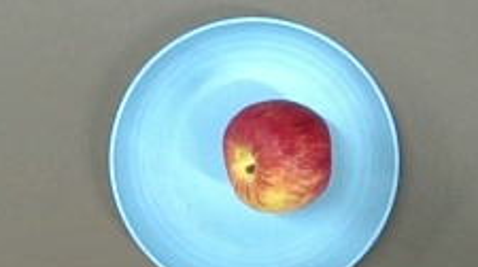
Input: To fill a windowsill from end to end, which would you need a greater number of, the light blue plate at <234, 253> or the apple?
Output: the apple
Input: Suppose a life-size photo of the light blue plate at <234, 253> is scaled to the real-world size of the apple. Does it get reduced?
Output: yes
